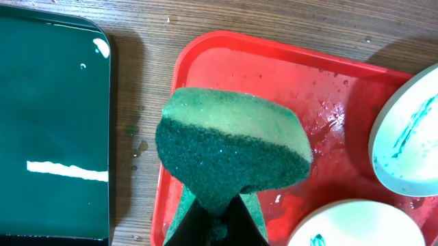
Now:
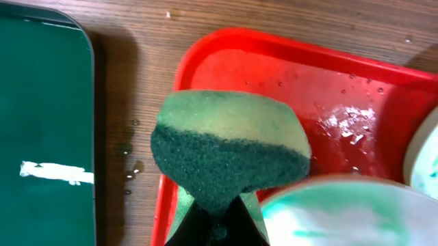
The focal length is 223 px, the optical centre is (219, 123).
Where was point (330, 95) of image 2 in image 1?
[303, 86]
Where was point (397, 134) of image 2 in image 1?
[362, 120]
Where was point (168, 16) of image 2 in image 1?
[167, 21]
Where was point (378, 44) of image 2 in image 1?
[342, 44]
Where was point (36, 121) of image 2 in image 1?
[61, 106]
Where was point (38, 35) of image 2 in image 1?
[65, 37]
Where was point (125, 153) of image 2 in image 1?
[132, 134]
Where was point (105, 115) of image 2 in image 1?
[116, 102]
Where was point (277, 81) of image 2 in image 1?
[258, 74]
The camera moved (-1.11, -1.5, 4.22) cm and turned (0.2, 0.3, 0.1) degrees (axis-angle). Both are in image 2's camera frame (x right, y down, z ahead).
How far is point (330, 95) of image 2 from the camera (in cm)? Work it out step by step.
Match in image 1: (303, 86)
Lens distortion: small
With the camera's turn undone = (303, 86) rotated by (-0.2, -0.3, -0.1) degrees = (302, 87)
Shift in x = 302 − 330 = -28 px
Pixels from centre = 302 − 219 = 83 px
Depth = (focal length × move right − pixels from centre × move ahead) ÷ shift = (223 × (-1.11) − 83 × 4.22) ÷ (-28) = (-247.53 − 350.26) ÷ (-28) = -597.79 ÷ (-28) = 21.3 cm
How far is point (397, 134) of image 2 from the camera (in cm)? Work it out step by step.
Match in image 1: (362, 120)
Lens distortion: small
With the camera's turn undone = (362, 120) rotated by (-0.2, -0.3, -0.1) degrees = (360, 121)
Shift in x = 360 − 397 = -37 px
Pixels from centre = 360 − 219 = 141 px
Depth = (focal length × move right − pixels from centre × move ahead) ÷ shift = (223 × (-1.11) − 141 × 4.22) ÷ (-37) = (-247.53 − 595.02) ÷ (-37) = -842.55 ÷ (-37) = 22.8 cm
